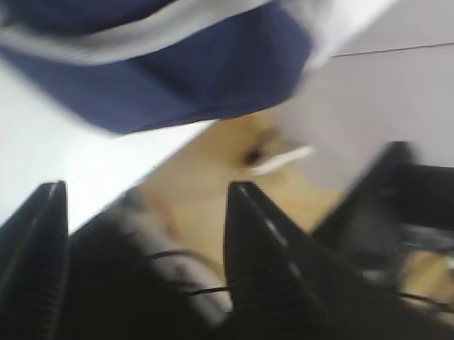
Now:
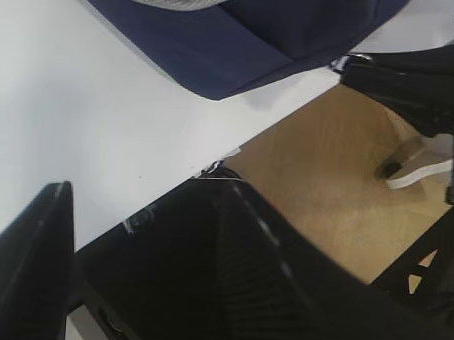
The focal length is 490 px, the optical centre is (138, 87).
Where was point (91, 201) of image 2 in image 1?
out of view
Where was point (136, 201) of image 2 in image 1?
hidden
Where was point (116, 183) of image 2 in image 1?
hidden
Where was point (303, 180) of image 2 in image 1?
[180, 173]
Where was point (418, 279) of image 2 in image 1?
hidden
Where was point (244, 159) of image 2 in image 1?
hidden
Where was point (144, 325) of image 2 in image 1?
out of view
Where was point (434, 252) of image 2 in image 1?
hidden
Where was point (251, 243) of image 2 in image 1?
on the gripper
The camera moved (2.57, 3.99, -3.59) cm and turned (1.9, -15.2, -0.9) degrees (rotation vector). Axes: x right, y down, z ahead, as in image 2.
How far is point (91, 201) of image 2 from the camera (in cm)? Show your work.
In image 1: out of view, so can't triangulate
Depth by eye ≈ 37.7 cm
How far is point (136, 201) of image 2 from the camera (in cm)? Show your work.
In image 1: hidden, so can't triangulate
Depth by eye ≈ 38.8 cm
